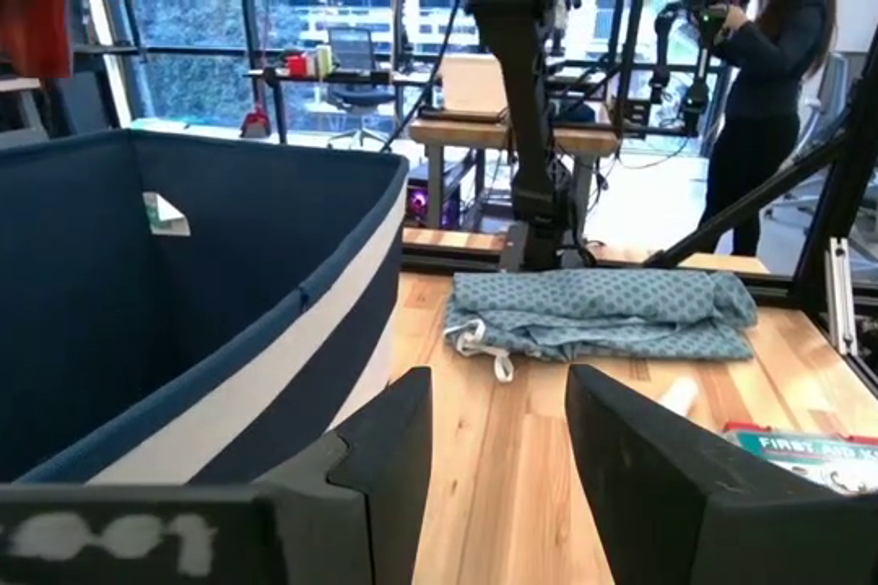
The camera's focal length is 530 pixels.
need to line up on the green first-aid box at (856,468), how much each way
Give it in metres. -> Shift it 0.290 m right and 0.200 m down.
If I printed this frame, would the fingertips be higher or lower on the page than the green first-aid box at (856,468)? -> In the frame, the fingertips appear higher than the green first-aid box at (856,468).
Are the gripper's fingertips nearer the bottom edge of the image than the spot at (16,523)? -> No.
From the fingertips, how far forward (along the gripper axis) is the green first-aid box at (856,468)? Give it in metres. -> The green first-aid box at (856,468) is 0.230 m ahead.
